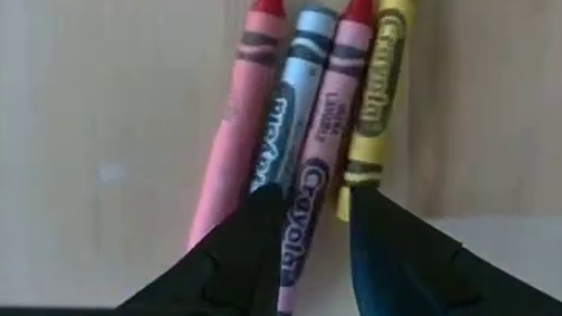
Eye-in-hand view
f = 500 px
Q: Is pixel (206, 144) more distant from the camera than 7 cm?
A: yep
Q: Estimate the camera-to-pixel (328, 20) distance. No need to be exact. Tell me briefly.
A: I'd estimate 11 cm.
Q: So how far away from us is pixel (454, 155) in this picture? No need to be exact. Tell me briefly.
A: Maybe 12 cm.
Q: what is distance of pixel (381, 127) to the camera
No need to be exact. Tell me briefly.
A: It's 11 cm away.
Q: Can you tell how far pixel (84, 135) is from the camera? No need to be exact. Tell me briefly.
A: About 11 cm from the camera.
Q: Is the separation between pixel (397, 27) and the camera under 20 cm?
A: yep
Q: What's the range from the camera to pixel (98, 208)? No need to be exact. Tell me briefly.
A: That's 12 cm.
